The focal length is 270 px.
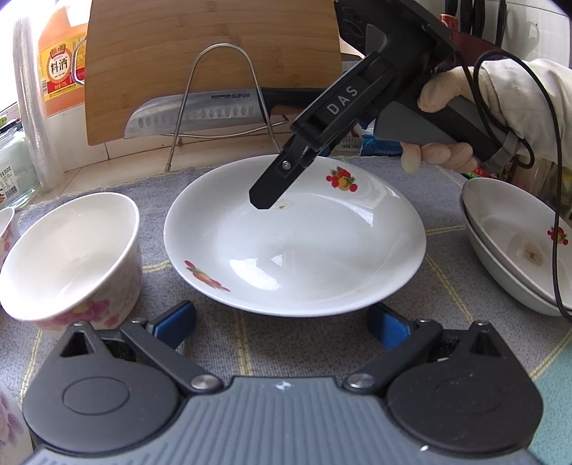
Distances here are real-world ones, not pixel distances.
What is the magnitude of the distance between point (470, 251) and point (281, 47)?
0.328m

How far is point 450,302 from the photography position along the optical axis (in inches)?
6.25

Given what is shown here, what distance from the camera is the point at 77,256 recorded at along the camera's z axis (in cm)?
15.8

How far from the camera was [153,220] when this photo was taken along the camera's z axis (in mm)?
225

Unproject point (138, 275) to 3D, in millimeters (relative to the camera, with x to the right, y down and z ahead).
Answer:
(-85, 21, 139)

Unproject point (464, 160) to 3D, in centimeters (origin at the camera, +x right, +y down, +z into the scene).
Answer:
(13.3, -5.8, 15.6)

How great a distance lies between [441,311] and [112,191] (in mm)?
346

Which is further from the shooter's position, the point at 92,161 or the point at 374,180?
the point at 92,161

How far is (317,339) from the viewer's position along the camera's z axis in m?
0.143

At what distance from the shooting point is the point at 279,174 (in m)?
0.157

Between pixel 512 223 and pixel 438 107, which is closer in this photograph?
pixel 438 107

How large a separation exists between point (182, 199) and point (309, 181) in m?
0.117

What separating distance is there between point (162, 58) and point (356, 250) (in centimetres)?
31.5

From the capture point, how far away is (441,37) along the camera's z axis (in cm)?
9.8

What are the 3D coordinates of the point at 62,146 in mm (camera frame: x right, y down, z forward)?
(-370, -156, 311)

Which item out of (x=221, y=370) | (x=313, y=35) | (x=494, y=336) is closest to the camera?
(x=494, y=336)

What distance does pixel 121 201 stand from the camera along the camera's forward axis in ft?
0.504

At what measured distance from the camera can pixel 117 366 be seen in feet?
0.189

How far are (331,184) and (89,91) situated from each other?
0.323 m

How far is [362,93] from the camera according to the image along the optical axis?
119 millimetres

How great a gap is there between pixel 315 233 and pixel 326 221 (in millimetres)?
18

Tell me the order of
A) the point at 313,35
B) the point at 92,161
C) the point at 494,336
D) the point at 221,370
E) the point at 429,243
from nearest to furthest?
1. the point at 494,336
2. the point at 221,370
3. the point at 429,243
4. the point at 313,35
5. the point at 92,161

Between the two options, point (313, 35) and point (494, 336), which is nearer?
point (494, 336)
